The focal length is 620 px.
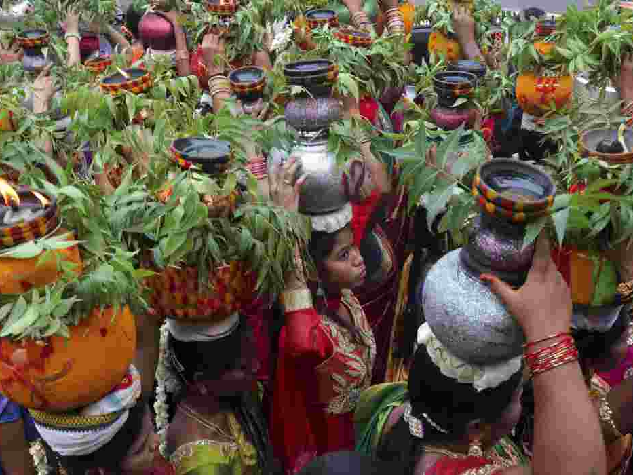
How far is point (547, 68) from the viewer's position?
3710mm

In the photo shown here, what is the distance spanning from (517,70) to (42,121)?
2891 mm

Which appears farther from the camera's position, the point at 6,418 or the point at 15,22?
the point at 15,22

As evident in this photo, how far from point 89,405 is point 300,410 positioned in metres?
1.34

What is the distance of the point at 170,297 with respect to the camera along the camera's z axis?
205cm

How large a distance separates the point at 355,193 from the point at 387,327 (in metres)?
1.26

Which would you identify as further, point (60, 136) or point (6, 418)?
point (60, 136)

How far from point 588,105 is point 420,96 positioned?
152 cm

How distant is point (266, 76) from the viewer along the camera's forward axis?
363cm

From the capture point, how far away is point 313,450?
298cm

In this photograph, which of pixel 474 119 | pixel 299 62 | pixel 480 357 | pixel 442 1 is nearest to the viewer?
pixel 480 357

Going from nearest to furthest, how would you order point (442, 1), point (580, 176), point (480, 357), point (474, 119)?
point (480, 357) → point (580, 176) → point (474, 119) → point (442, 1)

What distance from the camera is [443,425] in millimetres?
1931

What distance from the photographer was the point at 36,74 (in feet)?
15.0

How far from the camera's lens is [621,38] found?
318cm

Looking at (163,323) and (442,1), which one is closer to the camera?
(163,323)

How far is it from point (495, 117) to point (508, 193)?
3.43 m

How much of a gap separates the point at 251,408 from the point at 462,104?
2163mm

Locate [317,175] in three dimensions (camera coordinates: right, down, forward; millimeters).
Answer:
(3, -272, 2707)

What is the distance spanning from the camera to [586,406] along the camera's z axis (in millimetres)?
1602

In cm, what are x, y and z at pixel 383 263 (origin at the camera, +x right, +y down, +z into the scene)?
(39, 15, 363)

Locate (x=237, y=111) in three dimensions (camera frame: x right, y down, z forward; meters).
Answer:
(-0.44, -0.70, 3.44)

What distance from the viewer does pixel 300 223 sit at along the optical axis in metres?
2.42
